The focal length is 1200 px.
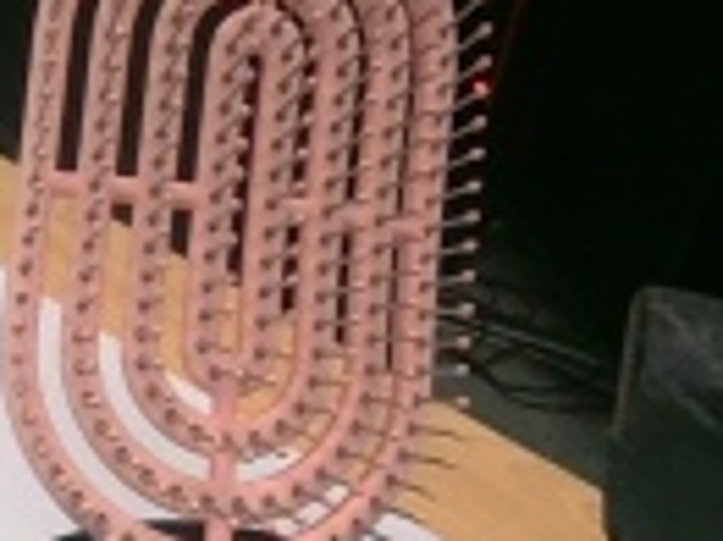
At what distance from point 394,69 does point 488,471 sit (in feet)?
0.841

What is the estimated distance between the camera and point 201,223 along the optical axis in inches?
7.63

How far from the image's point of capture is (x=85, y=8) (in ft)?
0.653

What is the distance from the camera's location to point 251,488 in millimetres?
183

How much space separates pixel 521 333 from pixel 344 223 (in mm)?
1794

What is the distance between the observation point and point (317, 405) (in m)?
0.192

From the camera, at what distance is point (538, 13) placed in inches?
74.41

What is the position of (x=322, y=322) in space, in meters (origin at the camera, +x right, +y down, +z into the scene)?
(-0.007, 0.009, 0.196)

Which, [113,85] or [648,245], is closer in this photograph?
[113,85]

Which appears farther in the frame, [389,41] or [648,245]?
[648,245]

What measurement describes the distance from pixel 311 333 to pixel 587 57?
5.441 feet

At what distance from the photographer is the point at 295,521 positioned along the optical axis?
0.614 ft

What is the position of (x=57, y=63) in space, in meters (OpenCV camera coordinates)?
(-0.050, -0.034, 0.191)

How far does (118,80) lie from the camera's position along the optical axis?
192mm

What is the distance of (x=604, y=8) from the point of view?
175.6 cm

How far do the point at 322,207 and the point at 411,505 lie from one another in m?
0.225
